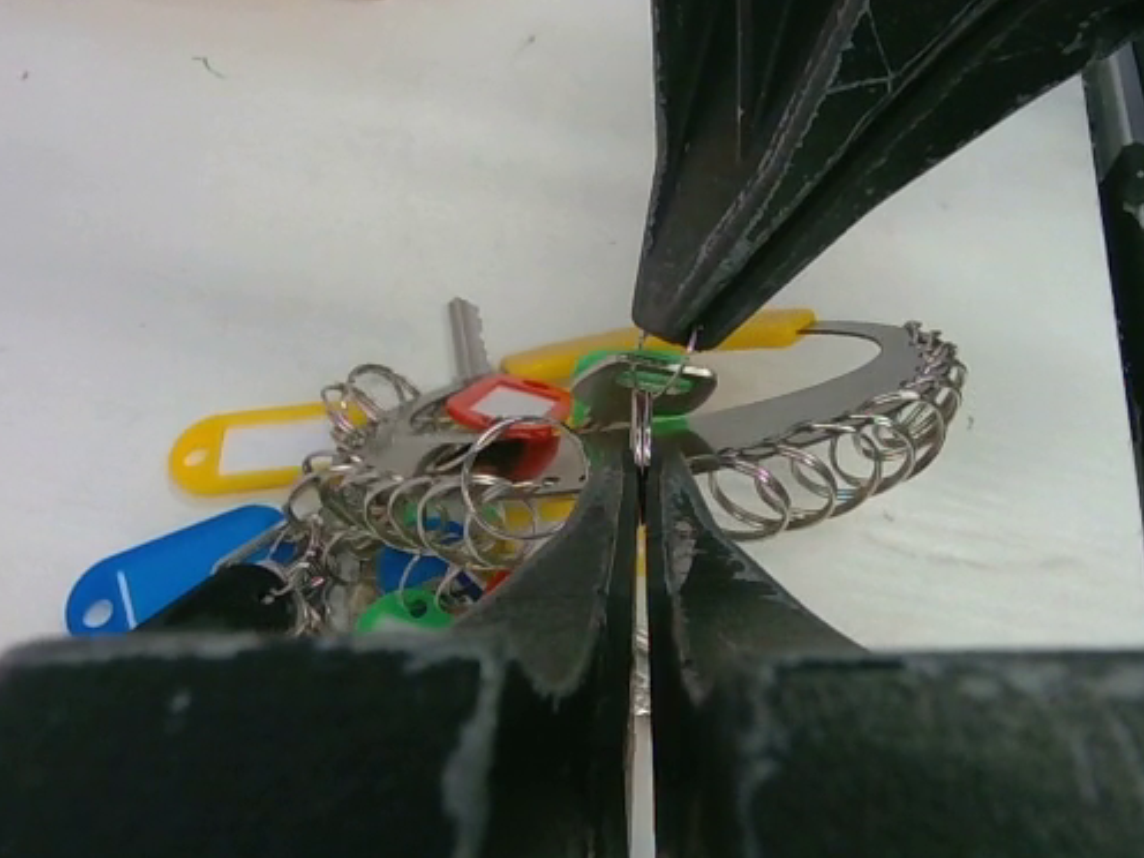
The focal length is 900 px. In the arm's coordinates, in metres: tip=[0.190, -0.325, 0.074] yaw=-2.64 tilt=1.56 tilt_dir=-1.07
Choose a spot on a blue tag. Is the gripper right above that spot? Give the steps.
Blue tag: at (132, 584)
Spot straight below the gripper: (636, 624)
Error right in the image ≈ -0.109 m
Error up in the image ≈ 0.004 m
Image right, in the arm's axes = (cos(yaw), sin(yaw)) = (cos(-2.64), sin(-2.64)) = (-0.877, -0.481)
Image up, in the arm's axes = (-sin(yaw), cos(yaw)) = (0.481, -0.877)
Move = error right × image right + error up × image up = -0.109 × (-0.877, -0.481) + 0.004 × (0.481, -0.877) = (0.098, 0.049) m
Goal = tip + move = (0.190, -0.325) + (0.098, 0.049) = (0.288, -0.276) m
Length of the move = √(0.098² + 0.049²) = 0.110 m
Lined up (within 0.02 m)? 0.110 ≥ 0.02, so no
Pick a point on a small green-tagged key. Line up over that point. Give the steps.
Small green-tagged key: at (404, 610)
Spot straight below the gripper: (636, 624)
Error right in the image ≈ -0.047 m
Error up in the image ≈ -0.006 m
Image right, in the arm's axes = (cos(yaw), sin(yaw)) = (cos(-2.64), sin(-2.64)) = (-0.877, -0.481)
Image up, in the arm's axes = (-sin(yaw), cos(yaw)) = (0.481, -0.877)
Move = error right × image right + error up × image up = -0.047 × (-0.877, -0.481) + (-0.006) × (0.481, -0.877) = (0.038, 0.028) m
Goal = tip + move = (0.190, -0.325) + (0.038, 0.028) = (0.228, -0.297) m
Length of the move = √(0.038² + 0.028²) = 0.047 m
Lined up before the move (within 0.02 m)? 0.047 ≥ 0.02, so no
